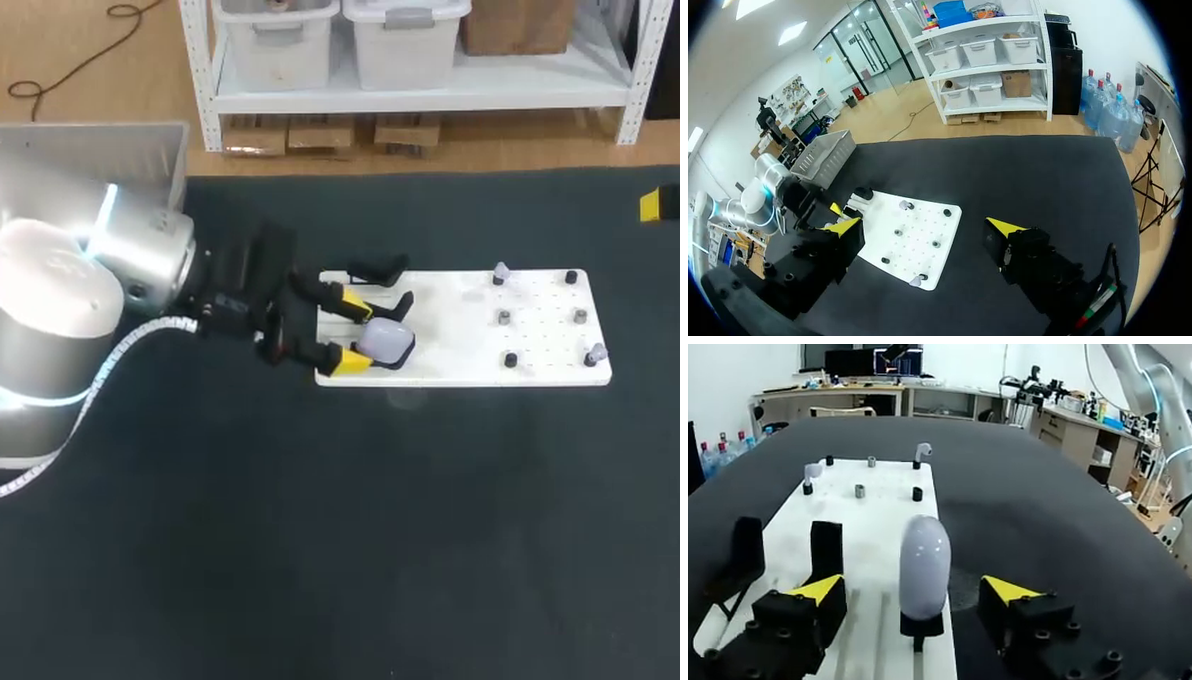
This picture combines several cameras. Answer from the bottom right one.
Please work out how wide the pale lavender earbud case @ 923,563 is. In cm, please. Reply in plain English.
About 2.2 cm.
Which object, the white board @ 879,542 or the pale lavender earbud case @ 923,563, has more distance to the camera? Reply in plain English.
The white board is further.
How distant is the white board @ 879,542 from the pale lavender earbud case @ 923,563, in cm? Reply in plain English.
Looks like 9.6 cm.
